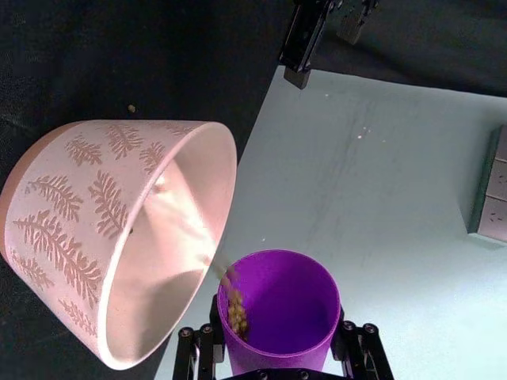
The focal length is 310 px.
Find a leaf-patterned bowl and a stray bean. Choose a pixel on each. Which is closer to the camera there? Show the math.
Leaf-patterned bowl: pixel (88, 214), depth ≈ 11.8 cm
Stray bean: pixel (131, 108), depth ≈ 21.1 cm
Depths: 11.8 < 21.1
Closer: leaf-patterned bowl
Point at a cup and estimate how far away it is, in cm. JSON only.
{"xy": [277, 321], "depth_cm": 16.8}
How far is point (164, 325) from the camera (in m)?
0.191
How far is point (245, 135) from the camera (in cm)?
47.7
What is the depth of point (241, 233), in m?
0.773
